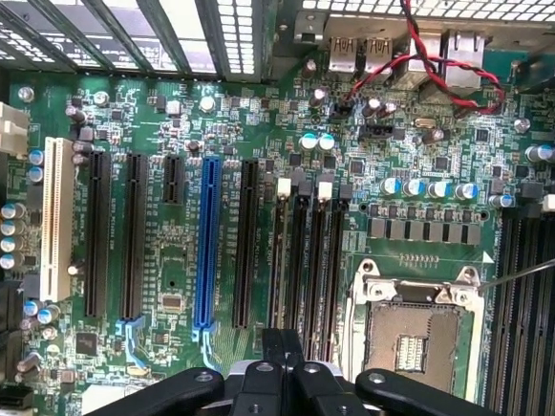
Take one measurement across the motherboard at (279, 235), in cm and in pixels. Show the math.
True size ≈ 27.4 cm
Endpoints: (4, 254), (501, 221)
Size in pixels = √((501 - 4)² + (254 - 221)²) = 498 px
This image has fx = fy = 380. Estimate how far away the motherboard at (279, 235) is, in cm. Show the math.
Depth = focal length × true size / size in pixels = 380 × 27.4 / 498 = 20.9 cm
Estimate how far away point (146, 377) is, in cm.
21.4
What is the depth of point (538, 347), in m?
0.207
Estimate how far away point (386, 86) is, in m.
0.202
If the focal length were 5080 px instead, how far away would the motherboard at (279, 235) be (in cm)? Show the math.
Depth = focal length × true size / size in pixels = 5080 × 27.4 / 498 = 279.5 cm
